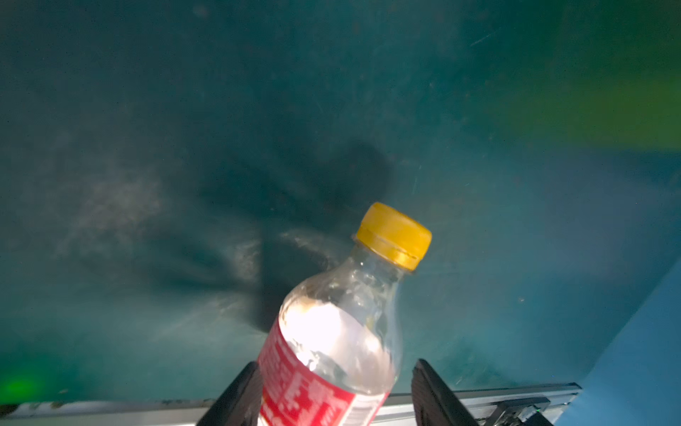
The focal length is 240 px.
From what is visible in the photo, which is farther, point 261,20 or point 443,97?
point 443,97

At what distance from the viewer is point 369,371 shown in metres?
0.095

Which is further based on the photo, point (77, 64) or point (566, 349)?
point (566, 349)

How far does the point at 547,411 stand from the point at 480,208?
56.1cm

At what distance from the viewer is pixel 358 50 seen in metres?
0.100

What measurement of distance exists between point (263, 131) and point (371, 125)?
1.99 inches

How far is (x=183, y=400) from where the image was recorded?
0.442 ft

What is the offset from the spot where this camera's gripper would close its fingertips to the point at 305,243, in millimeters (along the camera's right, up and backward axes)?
(-16, 42, -32)

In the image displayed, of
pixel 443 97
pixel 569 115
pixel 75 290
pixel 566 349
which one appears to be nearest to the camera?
pixel 75 290

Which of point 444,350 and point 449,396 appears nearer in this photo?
point 449,396

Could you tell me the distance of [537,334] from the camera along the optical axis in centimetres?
31.7

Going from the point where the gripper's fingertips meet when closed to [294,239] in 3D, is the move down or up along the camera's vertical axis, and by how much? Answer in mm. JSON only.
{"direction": "up", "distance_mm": 44}

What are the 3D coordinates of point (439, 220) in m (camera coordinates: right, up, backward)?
(0.068, 0.003, -0.158)

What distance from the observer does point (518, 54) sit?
0.132 m

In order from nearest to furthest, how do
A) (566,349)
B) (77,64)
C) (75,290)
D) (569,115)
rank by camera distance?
(77,64)
(75,290)
(569,115)
(566,349)

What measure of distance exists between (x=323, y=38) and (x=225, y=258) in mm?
97

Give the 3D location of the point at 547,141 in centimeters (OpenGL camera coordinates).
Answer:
(15.1, 5.6, -17.1)

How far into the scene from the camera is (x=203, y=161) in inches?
3.68

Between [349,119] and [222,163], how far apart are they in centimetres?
5.8

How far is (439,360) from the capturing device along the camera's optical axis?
237 mm

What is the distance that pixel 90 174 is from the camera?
8.2 centimetres

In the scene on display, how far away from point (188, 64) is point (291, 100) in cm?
3.6

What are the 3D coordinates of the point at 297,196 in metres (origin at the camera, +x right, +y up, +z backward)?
(-0.019, 0.013, -0.114)

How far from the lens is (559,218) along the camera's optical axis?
0.725ft

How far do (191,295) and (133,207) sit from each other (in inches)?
1.75

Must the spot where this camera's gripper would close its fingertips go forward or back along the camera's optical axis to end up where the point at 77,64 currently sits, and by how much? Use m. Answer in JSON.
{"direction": "back", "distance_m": 0.023}

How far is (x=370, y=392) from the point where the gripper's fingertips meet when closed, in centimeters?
1.8
